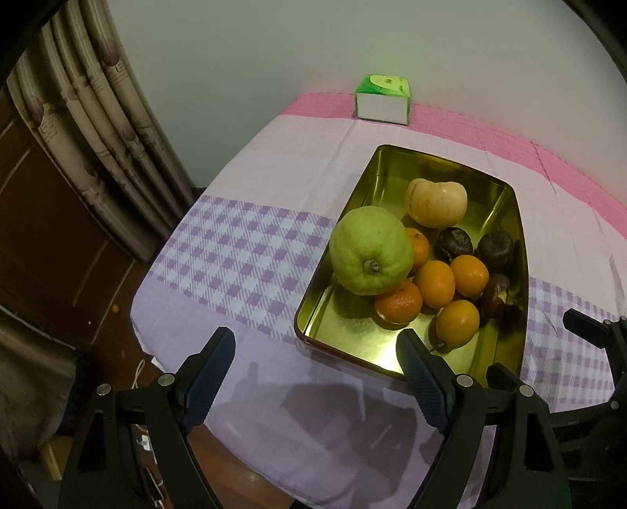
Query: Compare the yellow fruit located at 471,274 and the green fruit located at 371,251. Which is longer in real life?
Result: the green fruit
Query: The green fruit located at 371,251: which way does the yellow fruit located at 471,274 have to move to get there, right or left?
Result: left
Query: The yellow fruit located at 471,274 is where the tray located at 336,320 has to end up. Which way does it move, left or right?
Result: right
